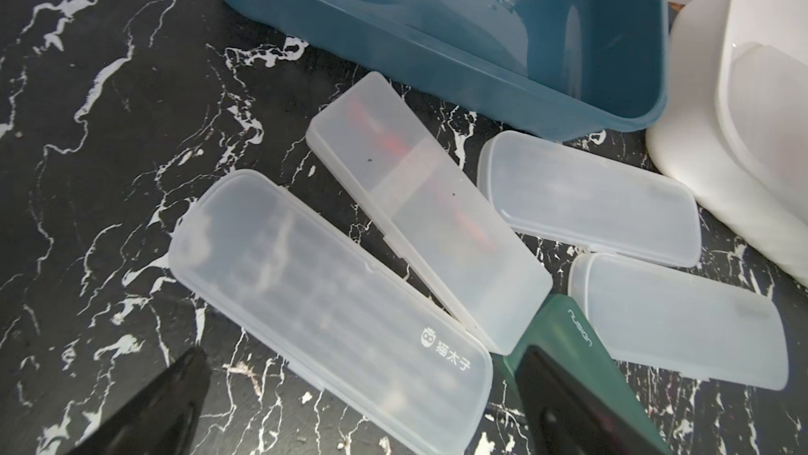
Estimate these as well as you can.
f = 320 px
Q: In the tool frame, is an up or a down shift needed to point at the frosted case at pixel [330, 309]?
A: down
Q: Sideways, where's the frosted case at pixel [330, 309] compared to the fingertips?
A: left: 0.9 inches
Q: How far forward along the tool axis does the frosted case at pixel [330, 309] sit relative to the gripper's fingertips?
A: ~3.3 inches
